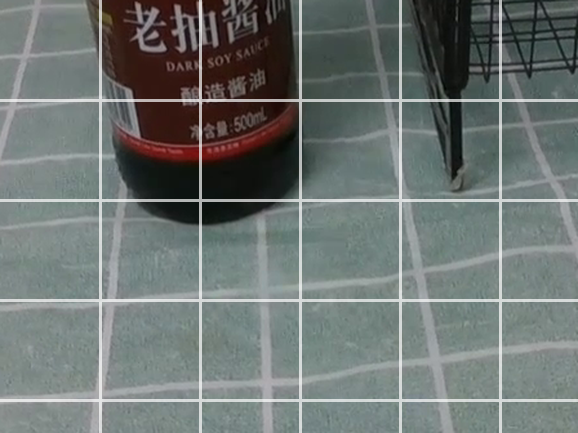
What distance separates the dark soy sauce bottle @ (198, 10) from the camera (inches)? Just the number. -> 12.8
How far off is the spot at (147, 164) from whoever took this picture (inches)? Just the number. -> 14.2
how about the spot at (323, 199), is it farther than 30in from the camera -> Nope
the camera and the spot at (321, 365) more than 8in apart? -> Yep
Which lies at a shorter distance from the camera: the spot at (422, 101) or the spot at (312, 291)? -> spot at (312, 291)
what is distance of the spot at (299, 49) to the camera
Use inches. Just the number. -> 18.2
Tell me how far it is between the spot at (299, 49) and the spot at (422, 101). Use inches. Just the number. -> 2.5
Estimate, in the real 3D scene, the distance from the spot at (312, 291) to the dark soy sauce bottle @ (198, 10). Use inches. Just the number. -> 3.4
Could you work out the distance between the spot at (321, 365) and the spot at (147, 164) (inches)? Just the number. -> 3.5
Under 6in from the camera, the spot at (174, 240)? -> Nope
